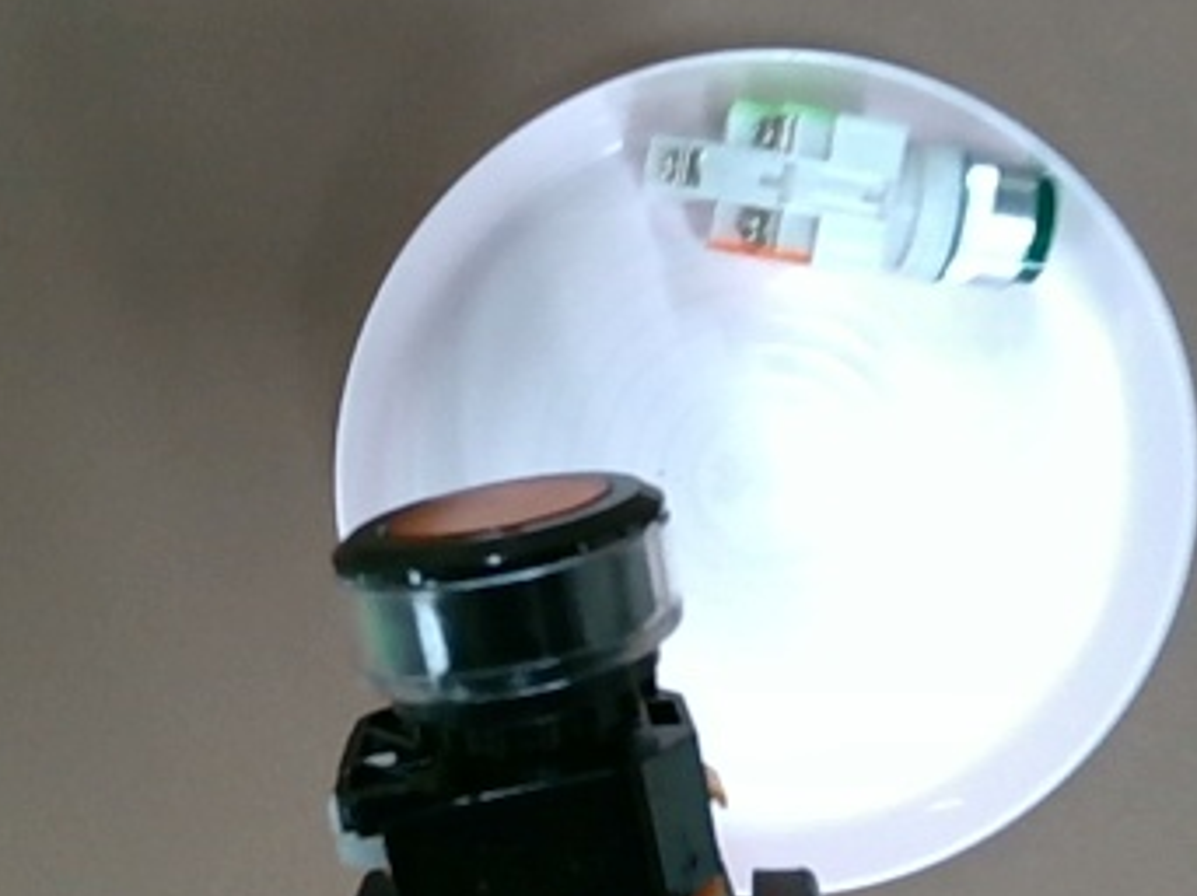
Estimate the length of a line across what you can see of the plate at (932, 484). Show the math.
Physical span ≈ 18.3 cm
Opposite edges: (491, 154), (1117, 714)
Apparent span = √((1117 − 491)² + (714 − 154)²) = 840 px
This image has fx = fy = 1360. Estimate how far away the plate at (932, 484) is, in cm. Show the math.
Depth = focal length × physical span / apparent span = 1360 × 18.3 / 840 = 29.6 cm
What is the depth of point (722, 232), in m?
0.27
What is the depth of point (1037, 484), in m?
0.30
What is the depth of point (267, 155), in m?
0.29
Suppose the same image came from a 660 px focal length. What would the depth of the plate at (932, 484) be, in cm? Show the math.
Depth = focal length × physical span / apparent span = 660 × 18.3 / 840 = 14.4 cm
